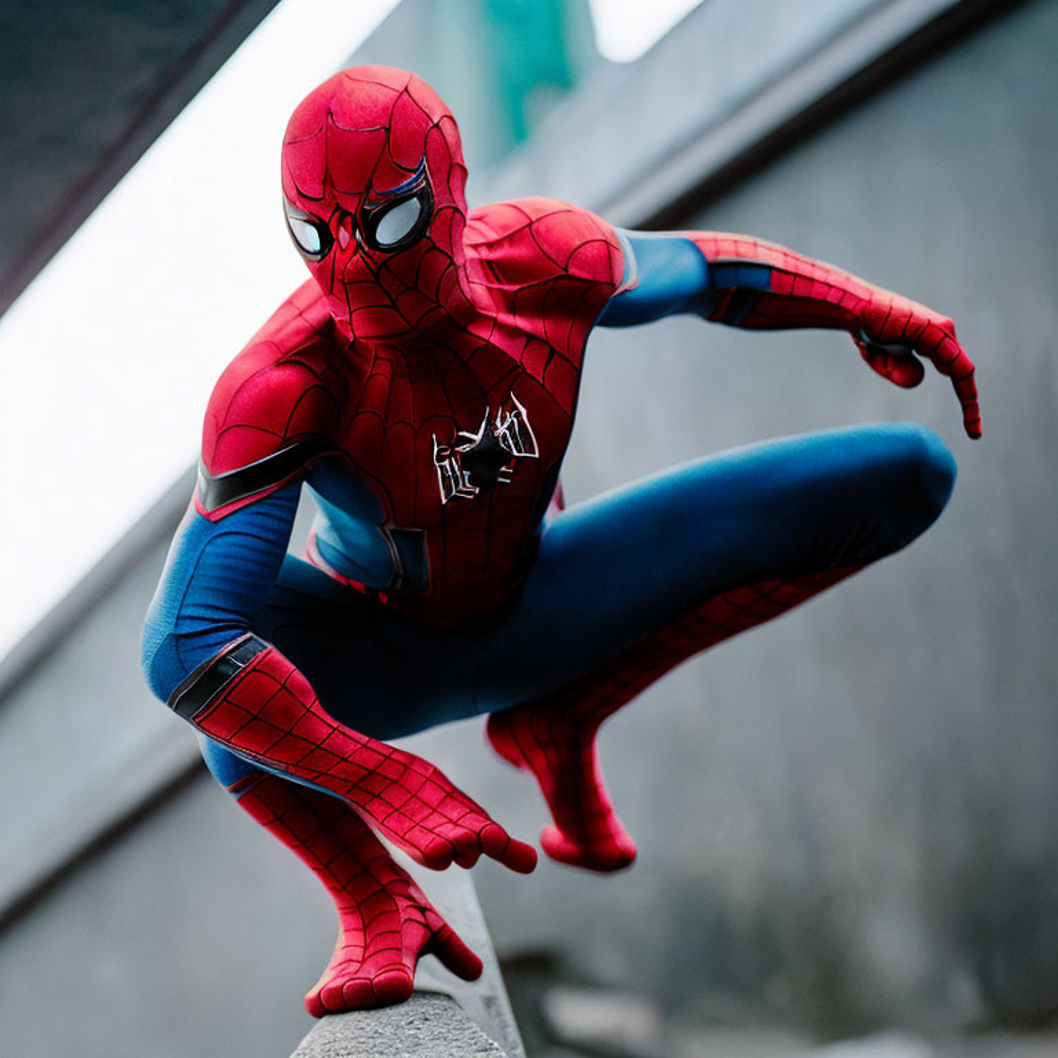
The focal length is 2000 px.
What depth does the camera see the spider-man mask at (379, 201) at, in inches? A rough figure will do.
71 inches
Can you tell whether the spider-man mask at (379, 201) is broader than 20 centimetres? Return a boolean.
false
